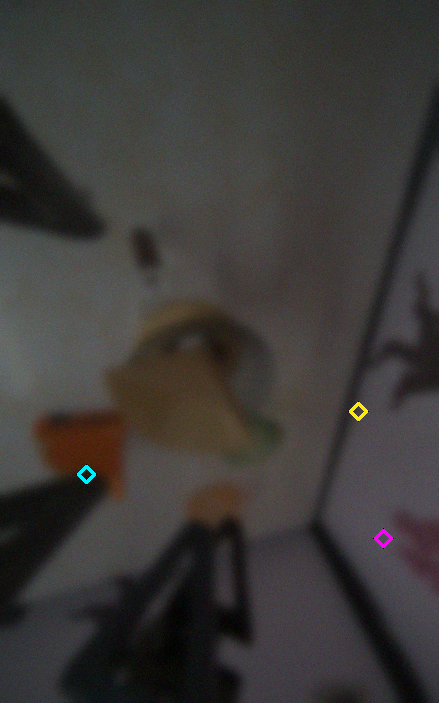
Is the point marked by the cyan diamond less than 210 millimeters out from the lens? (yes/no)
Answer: Yes.
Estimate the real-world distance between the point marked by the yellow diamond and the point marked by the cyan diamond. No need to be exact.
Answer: Looks like 552 millimeters.
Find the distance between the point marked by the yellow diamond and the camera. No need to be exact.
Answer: I'd say 541 millimeters.
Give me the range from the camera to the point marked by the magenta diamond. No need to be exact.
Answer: The point marked by the magenta diamond sits about 544 millimeters away.
